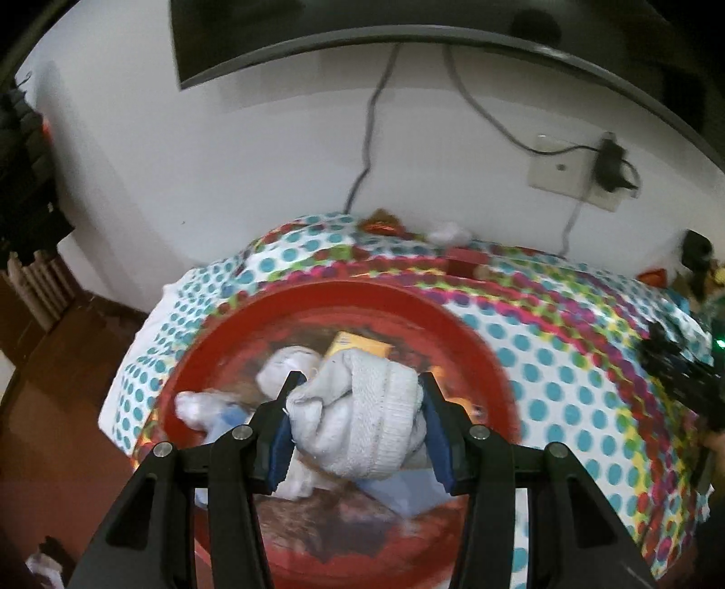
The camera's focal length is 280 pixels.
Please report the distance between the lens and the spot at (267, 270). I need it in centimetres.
~37.8 cm.

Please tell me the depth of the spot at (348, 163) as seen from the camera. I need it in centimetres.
~39.8 cm.

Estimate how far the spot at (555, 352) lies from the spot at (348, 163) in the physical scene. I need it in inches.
~15.6 in.

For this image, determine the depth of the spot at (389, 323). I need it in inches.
~12.5 in.

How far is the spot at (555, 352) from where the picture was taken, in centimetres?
~26.9 cm.

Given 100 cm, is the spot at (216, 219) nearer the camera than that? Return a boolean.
True

